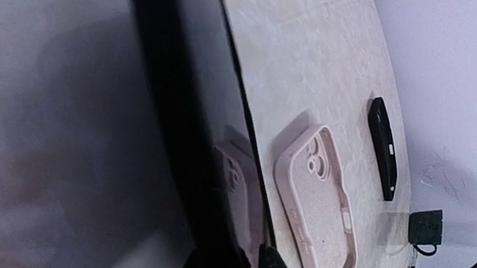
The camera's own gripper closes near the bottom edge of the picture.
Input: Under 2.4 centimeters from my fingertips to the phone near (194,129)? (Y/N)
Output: N
